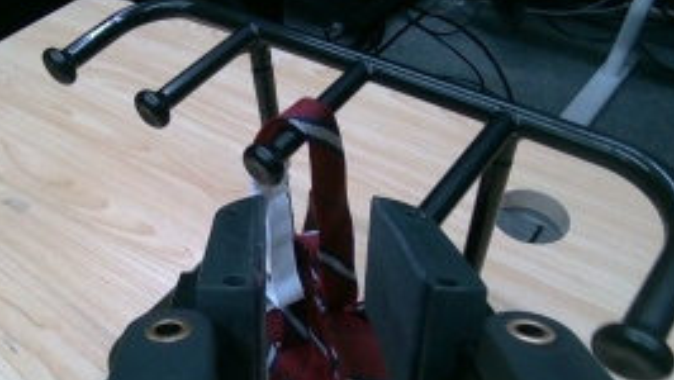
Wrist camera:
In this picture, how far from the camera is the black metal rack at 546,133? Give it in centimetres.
14.8cm.

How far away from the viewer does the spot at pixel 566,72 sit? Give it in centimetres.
161.8cm.

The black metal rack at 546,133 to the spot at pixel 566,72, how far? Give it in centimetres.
160.7cm.

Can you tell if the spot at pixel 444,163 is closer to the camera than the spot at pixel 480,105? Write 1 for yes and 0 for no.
0

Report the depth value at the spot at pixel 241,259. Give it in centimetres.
8.1cm.

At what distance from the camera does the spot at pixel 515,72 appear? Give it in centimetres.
162.4cm.

